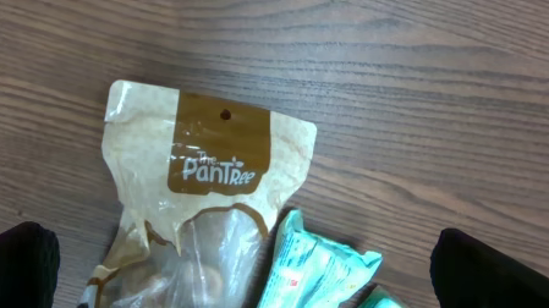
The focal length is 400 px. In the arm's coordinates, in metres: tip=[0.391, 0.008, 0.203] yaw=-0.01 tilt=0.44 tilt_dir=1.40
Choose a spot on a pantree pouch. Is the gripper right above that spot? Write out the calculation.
Pantree pouch: at (208, 155)
Spot straight below the gripper: (220, 154)
Offset right in the image ≈ -0.008 m
Offset up in the image ≈ 0.000 m
Image right, in the arm's axes = (cos(yaw), sin(yaw)) = (cos(-0.01), sin(-0.01)) = (1.000, -0.010)
Image up, in the arm's axes = (-sin(yaw), cos(yaw)) = (0.010, 1.000)
Move = offset right · image right + offset up · image up = -0.008 · (1.000, -0.010) + 0.000 · (0.010, 1.000) = (-0.008, 0.000) m
Target = tip + move = (0.391, 0.008) + (-0.008, 0.000) = (0.383, 0.008) m
Length of the move = √((-0.008)² + 0.000²) = 0.008 m
Lined up (within 0.02 m)? 0.008 < 0.02, so yes
